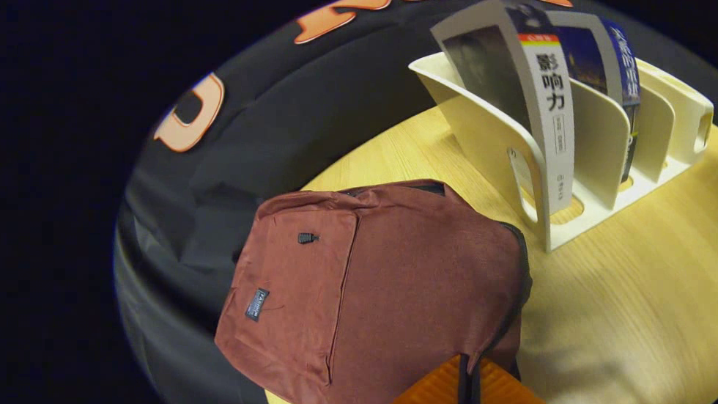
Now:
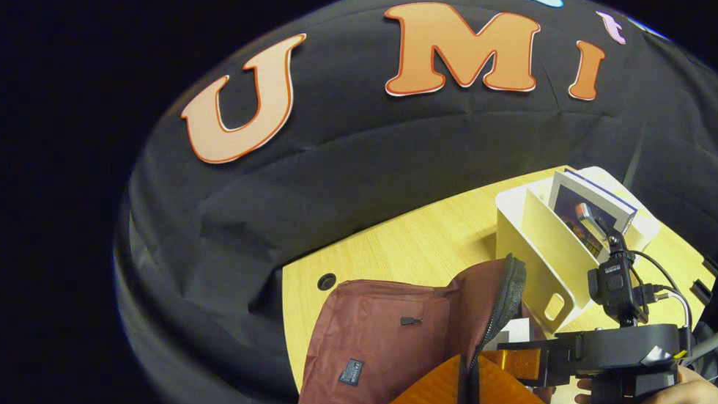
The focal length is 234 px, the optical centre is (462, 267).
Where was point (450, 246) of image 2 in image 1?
[417, 148]
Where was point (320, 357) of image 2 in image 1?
[243, 288]
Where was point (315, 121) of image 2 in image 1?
[245, 84]
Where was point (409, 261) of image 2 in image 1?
[370, 175]
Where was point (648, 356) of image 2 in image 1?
moved
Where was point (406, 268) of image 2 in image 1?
[365, 184]
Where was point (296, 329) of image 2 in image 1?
hidden
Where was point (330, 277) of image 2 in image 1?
hidden
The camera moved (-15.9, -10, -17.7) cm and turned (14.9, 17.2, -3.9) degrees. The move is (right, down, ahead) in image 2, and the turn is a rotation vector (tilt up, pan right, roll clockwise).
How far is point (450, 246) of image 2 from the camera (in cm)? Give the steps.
Same point in image 1: (417, 148)
Lens distortion: too large to triangulate
Depth ≈ 57.1 cm
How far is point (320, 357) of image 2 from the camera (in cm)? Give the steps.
Same point in image 1: (243, 288)
Lens distortion: too large to triangulate
Depth ≈ 28.8 cm
